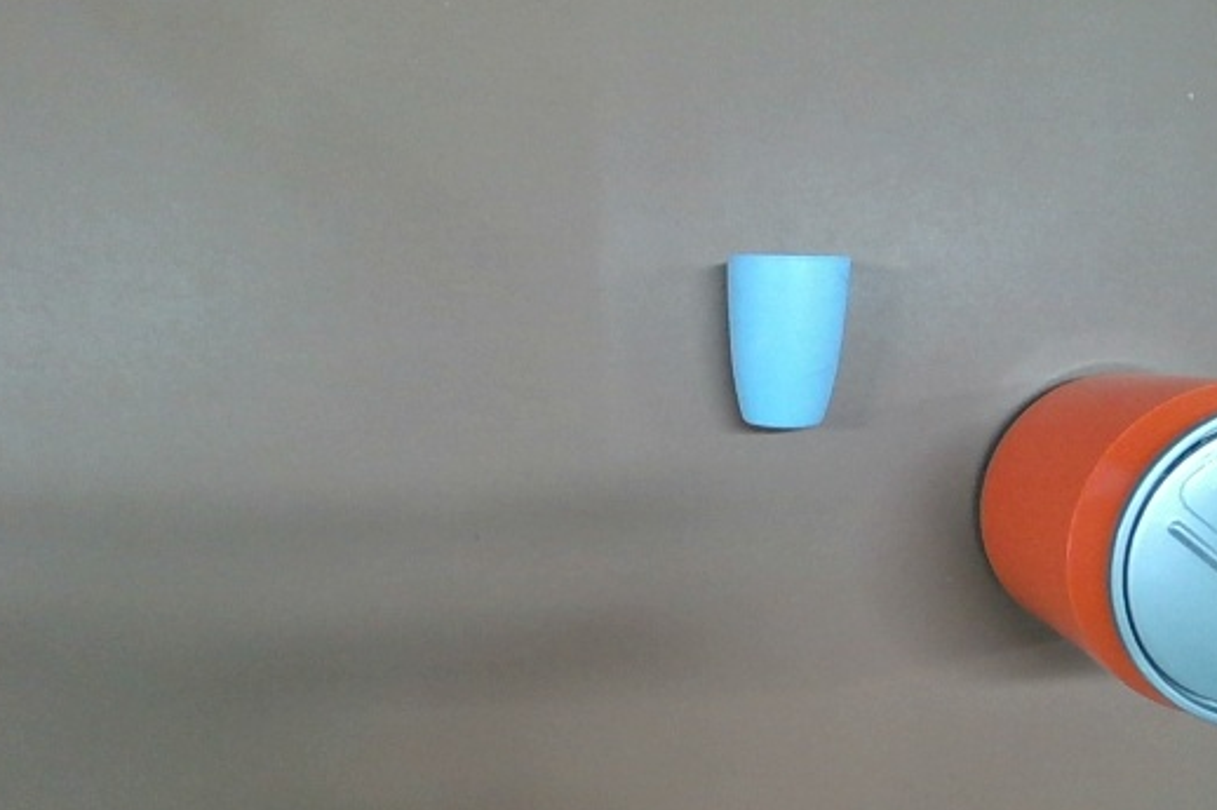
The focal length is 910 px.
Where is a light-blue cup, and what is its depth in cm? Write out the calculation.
Location: (785, 299)
Endpoints: (789, 257), (789, 428)
Apparent size = 428 - 257 = 171 px
True size ≈ 10.5 cm
Distance = focal length × true size / apparent size = 910 × 10.5 / 171 = 55.9 cm
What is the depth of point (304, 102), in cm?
58.9
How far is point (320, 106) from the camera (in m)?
0.590
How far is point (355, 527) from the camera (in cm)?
63.9
